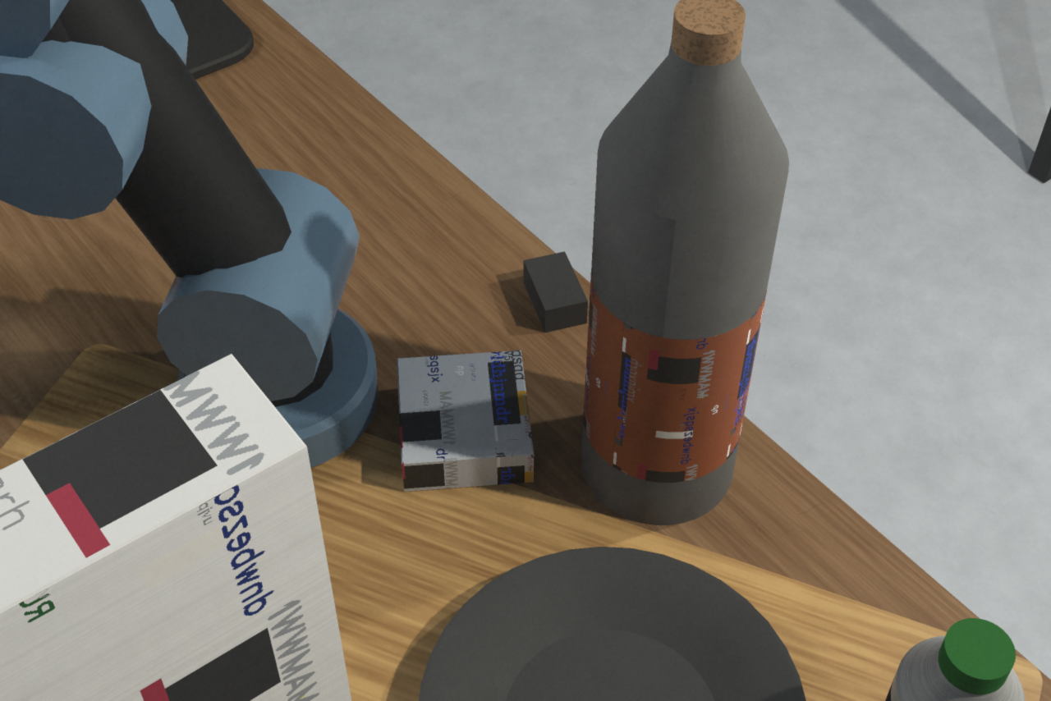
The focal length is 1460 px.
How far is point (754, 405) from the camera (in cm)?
190.4
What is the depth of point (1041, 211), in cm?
215.4
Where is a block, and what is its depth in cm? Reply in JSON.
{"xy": [555, 291], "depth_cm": 90.8}
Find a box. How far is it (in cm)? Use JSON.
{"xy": [464, 421], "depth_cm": 82.9}
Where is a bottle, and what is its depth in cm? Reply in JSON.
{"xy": [679, 274], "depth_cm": 66.7}
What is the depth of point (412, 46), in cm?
241.5
